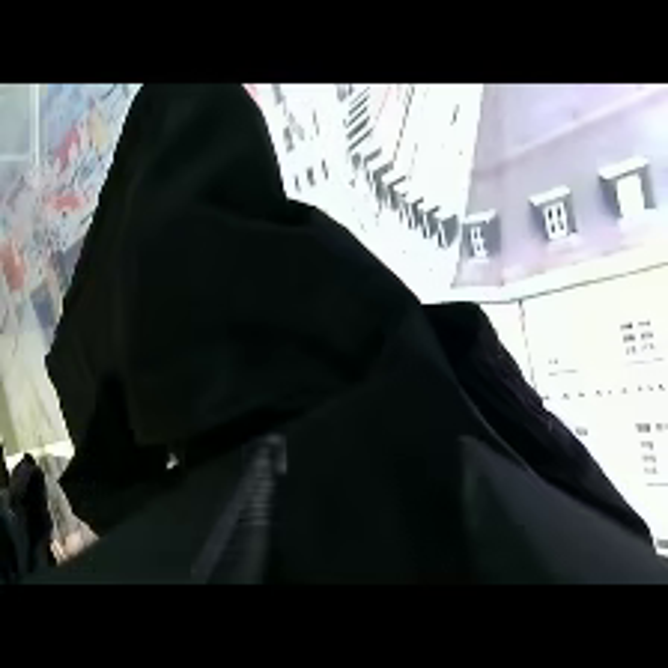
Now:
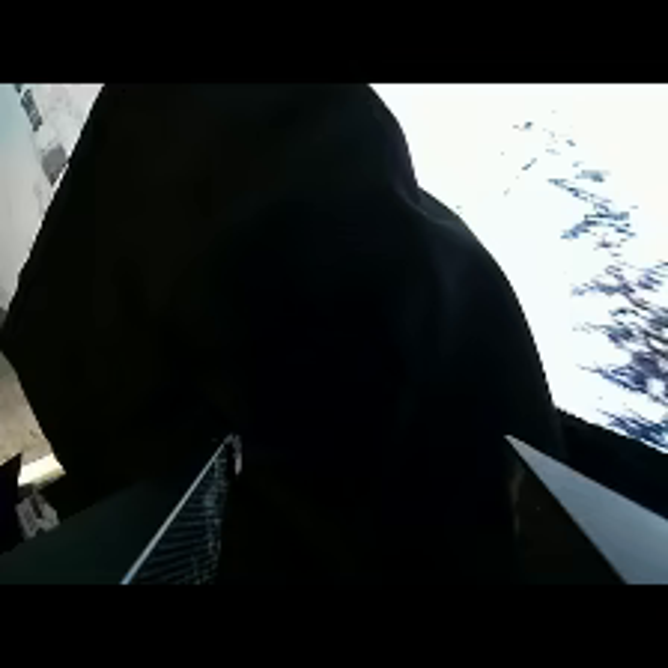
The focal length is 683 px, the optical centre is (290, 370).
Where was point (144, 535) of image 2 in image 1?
on the gripper
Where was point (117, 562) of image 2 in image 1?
on the gripper
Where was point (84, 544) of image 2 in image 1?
on the gripper
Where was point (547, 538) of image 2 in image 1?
on the gripper
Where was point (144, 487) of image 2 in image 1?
on the gripper
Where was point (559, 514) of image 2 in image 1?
on the gripper
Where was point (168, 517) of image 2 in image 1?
on the gripper
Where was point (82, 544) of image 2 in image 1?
on the gripper
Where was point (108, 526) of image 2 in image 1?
on the gripper
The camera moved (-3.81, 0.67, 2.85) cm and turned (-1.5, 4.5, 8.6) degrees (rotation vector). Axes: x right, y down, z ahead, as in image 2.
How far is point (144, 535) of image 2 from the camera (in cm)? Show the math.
In image 1: it moves with the camera, so can't triangulate
Estimated depth ≈ 11.6 cm
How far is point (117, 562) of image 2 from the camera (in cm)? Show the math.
In image 1: it moves with the camera, so can't triangulate
Estimated depth ≈ 10.6 cm
